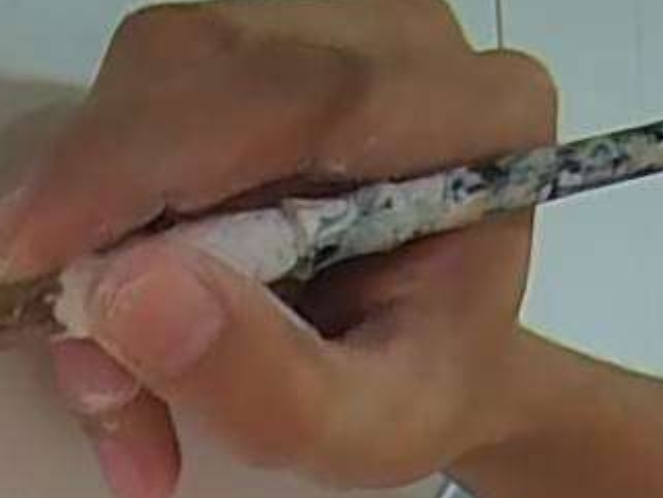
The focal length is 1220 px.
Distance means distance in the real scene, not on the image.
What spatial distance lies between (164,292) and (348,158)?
0.110 feet

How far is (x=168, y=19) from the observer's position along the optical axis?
0.562 feet

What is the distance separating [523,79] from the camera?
0.619ft

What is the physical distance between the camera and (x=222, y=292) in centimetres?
15.1

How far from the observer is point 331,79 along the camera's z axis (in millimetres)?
161

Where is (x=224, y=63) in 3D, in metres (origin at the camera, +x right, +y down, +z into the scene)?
(-0.014, -0.024, 0.163)

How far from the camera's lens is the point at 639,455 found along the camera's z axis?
30.6cm

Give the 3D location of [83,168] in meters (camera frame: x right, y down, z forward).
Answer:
(-0.030, -0.010, 0.153)

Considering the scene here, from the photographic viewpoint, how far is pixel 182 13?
0.561 ft

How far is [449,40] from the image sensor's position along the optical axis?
0.640 ft

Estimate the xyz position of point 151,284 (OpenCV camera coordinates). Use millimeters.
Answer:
(-21, 4, 146)

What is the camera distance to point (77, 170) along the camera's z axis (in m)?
0.15

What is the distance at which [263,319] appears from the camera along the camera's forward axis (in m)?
0.15
